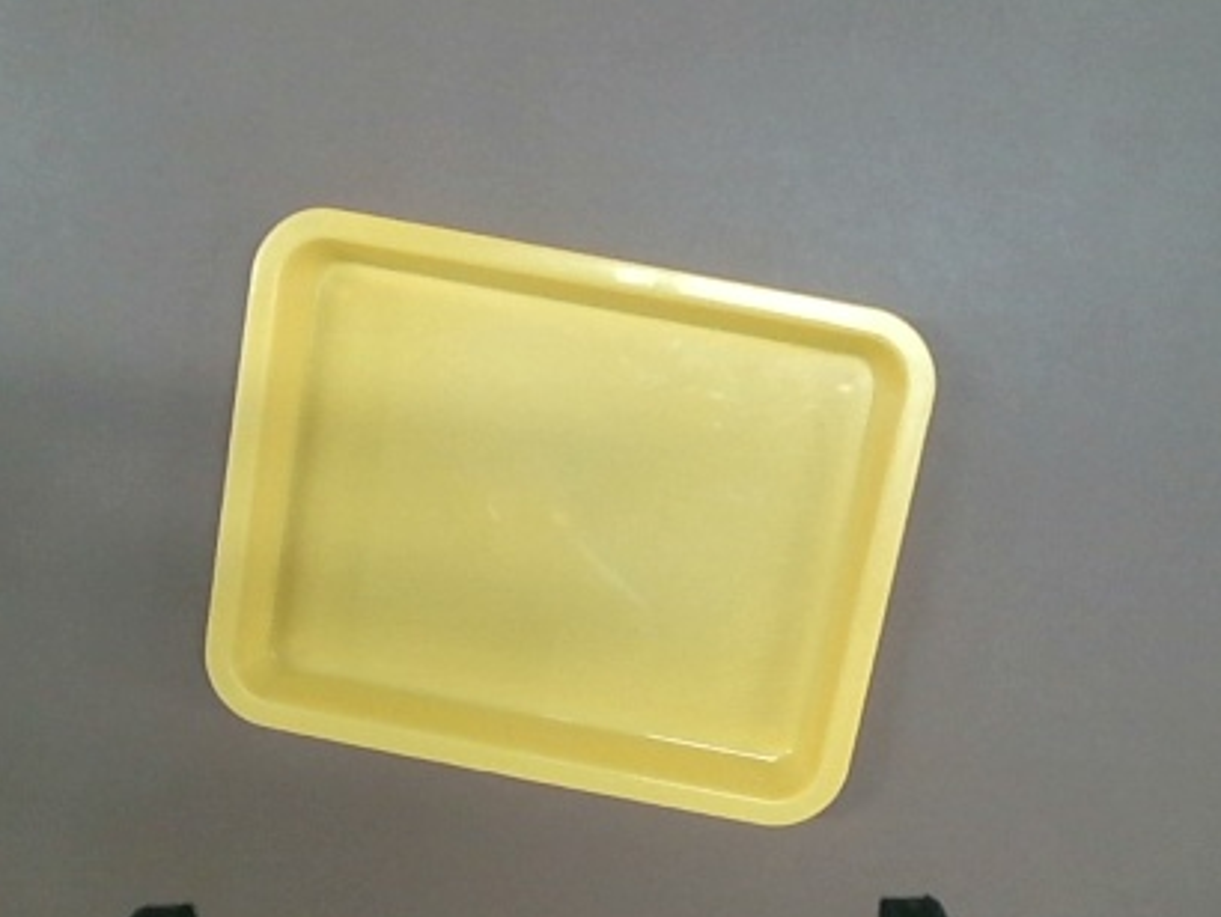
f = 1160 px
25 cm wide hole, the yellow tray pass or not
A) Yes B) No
B)
